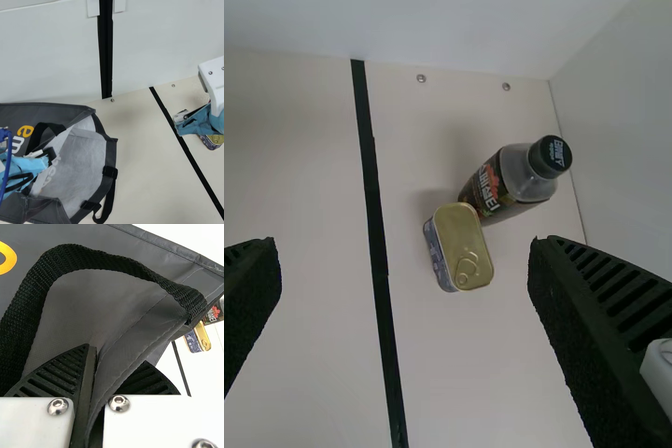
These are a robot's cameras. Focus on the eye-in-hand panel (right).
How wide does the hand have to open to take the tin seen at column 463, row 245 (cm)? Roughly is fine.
~7 cm

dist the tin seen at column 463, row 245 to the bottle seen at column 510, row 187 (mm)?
~88 mm

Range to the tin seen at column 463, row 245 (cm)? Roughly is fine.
~42 cm

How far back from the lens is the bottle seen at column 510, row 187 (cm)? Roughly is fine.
~37 cm

